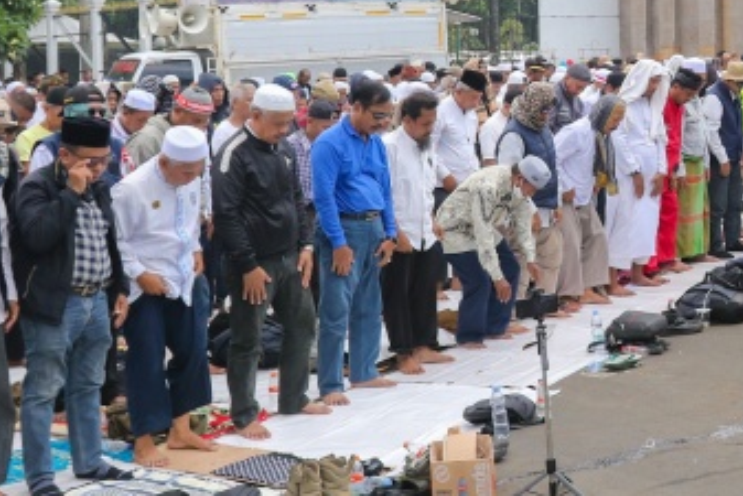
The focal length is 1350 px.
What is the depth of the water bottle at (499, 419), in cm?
695.1
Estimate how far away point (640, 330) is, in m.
9.02
